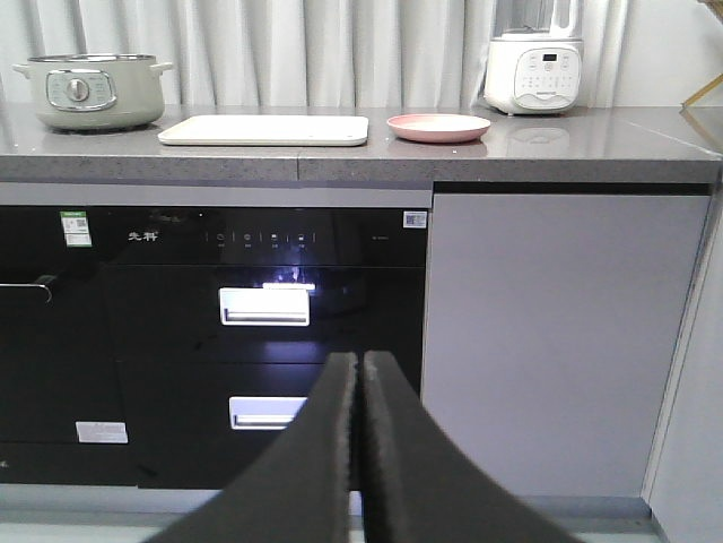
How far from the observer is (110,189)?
94.6cm

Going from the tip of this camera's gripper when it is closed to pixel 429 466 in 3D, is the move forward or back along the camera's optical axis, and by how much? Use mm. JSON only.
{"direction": "back", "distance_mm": 45}

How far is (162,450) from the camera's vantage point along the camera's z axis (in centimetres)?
115.9

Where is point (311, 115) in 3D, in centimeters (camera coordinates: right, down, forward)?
(-12.0, -32.9, 134.1)

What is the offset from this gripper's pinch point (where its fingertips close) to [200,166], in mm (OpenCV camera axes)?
(-263, -171, 798)

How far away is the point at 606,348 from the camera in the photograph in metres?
1.04

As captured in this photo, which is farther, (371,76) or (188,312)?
(371,76)

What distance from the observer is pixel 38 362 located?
1.08 m

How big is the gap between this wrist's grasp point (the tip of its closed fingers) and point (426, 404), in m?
1.02

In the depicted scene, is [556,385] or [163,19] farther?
[163,19]

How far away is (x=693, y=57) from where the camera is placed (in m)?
1.43

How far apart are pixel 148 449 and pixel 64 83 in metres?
0.73

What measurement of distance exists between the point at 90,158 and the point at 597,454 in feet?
3.59

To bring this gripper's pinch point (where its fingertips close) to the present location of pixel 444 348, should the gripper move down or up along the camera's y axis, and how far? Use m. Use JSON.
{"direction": "down", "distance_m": 0.150}

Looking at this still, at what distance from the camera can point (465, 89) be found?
1489 millimetres

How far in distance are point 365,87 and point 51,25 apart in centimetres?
82.1

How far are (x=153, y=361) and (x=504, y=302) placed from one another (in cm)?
67.0

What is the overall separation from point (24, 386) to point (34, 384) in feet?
0.07

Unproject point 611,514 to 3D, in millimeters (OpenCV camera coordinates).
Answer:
(532, 555, 1197)

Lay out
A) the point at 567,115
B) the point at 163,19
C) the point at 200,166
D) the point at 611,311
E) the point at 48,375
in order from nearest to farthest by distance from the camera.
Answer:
the point at 200,166
the point at 611,311
the point at 48,375
the point at 567,115
the point at 163,19

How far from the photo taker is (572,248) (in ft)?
3.16

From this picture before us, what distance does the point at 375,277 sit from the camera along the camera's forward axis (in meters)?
1.00

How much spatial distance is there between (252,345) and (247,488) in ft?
3.35

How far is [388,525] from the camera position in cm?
6.5

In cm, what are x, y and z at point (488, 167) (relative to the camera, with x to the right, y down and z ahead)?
(20.6, -13.8, 90.7)

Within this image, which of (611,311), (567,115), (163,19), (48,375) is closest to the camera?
(611,311)
